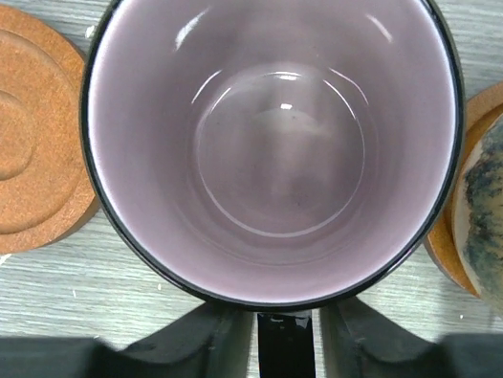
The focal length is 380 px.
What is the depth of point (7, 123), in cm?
17.0
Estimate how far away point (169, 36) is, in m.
0.097
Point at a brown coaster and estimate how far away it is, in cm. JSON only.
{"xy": [42, 195], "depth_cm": 17.0}
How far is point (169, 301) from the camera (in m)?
0.187
